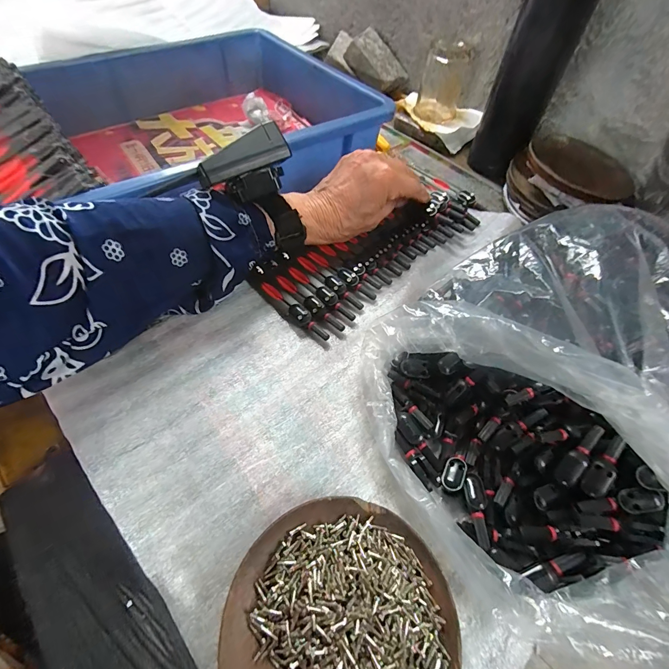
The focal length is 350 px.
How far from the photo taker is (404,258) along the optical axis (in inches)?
13.47

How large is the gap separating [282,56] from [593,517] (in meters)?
0.594

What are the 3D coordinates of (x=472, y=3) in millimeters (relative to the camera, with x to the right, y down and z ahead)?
(169, -407, 428)

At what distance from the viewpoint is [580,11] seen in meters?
0.324

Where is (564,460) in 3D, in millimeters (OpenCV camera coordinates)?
(141, 77, 213)

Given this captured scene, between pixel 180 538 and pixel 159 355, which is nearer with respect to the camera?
pixel 180 538

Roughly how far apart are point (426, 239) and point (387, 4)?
1.332 feet

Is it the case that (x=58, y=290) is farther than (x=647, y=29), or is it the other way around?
(x=647, y=29)

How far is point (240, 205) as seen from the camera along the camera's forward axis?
0.261 meters

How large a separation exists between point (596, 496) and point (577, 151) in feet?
1.255

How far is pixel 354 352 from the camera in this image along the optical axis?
276mm

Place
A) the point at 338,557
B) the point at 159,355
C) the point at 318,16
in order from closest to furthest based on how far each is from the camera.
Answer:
the point at 338,557, the point at 159,355, the point at 318,16

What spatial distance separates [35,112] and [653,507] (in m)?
0.513

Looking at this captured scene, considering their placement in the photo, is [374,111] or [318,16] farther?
[318,16]

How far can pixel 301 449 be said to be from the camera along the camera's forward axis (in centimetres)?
23.2

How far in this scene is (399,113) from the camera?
497 millimetres

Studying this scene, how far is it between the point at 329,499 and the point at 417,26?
0.611m

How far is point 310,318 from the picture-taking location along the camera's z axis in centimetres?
28.8

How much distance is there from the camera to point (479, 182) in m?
0.437

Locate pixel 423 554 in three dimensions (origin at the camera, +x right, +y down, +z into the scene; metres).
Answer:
(0.050, 0.122, 0.193)

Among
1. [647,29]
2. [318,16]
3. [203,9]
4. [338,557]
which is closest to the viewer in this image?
[338,557]

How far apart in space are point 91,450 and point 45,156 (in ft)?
0.756

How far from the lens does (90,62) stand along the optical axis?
15.81 inches
